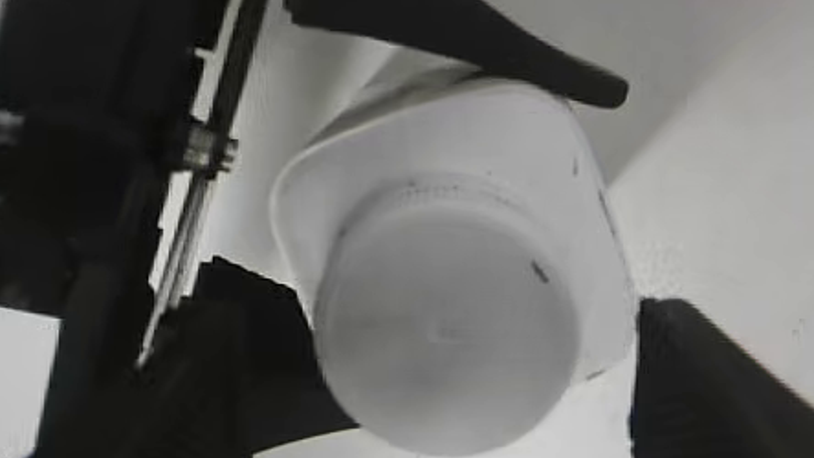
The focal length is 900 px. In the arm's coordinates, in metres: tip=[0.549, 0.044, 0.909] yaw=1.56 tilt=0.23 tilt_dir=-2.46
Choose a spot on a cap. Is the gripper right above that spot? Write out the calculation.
Cap: pixel (442, 323)
Spot straight below the gripper: (449, 346)
Error right in the image ~ -0.001 m
Error up in the image ~ 0.003 m
Image right, in the arm's axes = (cos(yaw), sin(yaw)) = (cos(1.56), sin(1.56)) = (0.011, 1.000)
Image up, in the arm's axes = (-sin(yaw), cos(yaw)) = (-1.000, 0.011)
Move = error right * image right + error up * image up = -0.001 * (0.011, 1.000) + 0.003 * (-1.000, 0.011) = (-0.003, -0.001) m
Target = tip + move = (0.549, 0.044) + (-0.003, -0.001) = (0.546, 0.043) m
Length of the move = sqrt((-0.003)**2 + (-0.001)**2) = 0.003 m
Lined up (within 0.02 m)? 0.003 < 0.02, so yes
